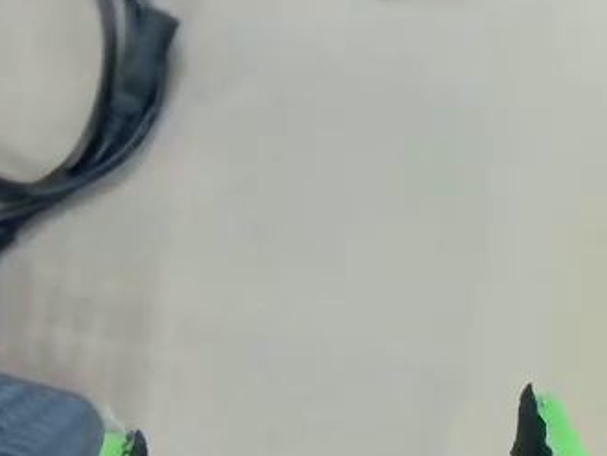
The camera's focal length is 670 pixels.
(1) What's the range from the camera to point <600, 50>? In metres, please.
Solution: Roughly 0.302 metres from the viewpoint.
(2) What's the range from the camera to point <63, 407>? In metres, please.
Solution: Roughly 0.292 metres from the viewpoint.
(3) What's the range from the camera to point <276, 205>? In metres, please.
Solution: Roughly 0.308 metres from the viewpoint.
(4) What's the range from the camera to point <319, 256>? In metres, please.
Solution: Roughly 0.308 metres from the viewpoint.
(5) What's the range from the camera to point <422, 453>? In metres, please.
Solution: Roughly 0.308 metres from the viewpoint.
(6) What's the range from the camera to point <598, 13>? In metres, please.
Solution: Roughly 0.302 metres from the viewpoint.
